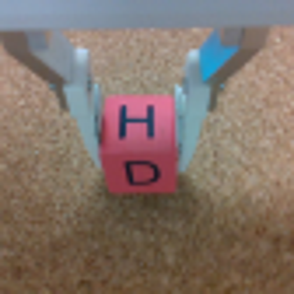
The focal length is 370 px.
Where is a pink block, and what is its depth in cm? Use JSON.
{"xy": [138, 152], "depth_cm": 17.1}
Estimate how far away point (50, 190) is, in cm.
20.6
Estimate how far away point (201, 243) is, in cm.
18.6
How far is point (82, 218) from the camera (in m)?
0.196
